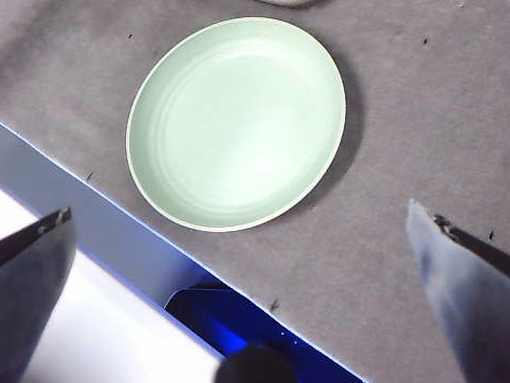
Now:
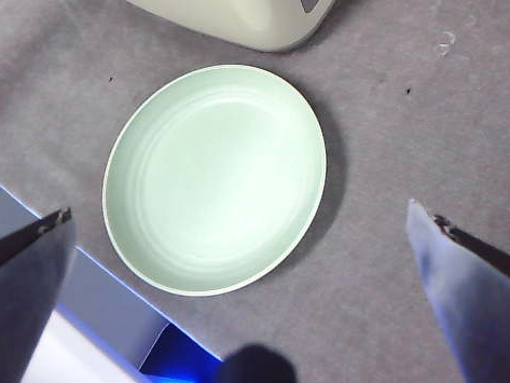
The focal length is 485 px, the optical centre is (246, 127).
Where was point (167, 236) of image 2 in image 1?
[188, 182]
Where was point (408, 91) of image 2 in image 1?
[425, 41]
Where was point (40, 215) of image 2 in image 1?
[63, 166]
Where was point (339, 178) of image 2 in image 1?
[356, 124]
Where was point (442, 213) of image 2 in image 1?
[457, 154]
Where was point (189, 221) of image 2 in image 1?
[209, 167]
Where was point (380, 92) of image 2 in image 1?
[397, 42]
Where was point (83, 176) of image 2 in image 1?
[104, 128]
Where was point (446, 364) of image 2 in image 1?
hidden
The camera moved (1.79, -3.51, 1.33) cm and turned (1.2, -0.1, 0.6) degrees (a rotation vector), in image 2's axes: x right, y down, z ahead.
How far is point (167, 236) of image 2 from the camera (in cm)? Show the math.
In image 1: (188, 182)
Lens distortion: small
With the camera's turn undone = (188, 182) rotated by (-1.2, 0.1, -0.6) degrees = (189, 193)
Parallax in y = 193 − 236 = -43 px
Pixels from centre = 193 − 127 = 66 px
Depth = (focal length × move down − pixels from centre × move ahead) / parallax = (485 × (-3.51) − 66 × 1.33) / (-43) = (-1702.35 − 87.78) / (-43) = -1790.13 / (-43) = 41.6 cm
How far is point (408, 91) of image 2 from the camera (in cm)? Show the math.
In image 1: (425, 41)
Lens distortion: small
With the camera's turn undone = (425, 41) rotated by (-1.2, 0.1, -0.6) degrees = (424, 50)
Parallax in y = 50 − 91 = -41 px
Pixels from centre = 50 − 127 = -77 px
Depth = (focal length × move down − pixels from centre × move ahead) / parallax = (485 × (-3.51) − (-77) × 1.33) / (-41) = (-1702.35 − (-102.41)) / (-41) = -1599.94 / (-41) = 39.0 cm
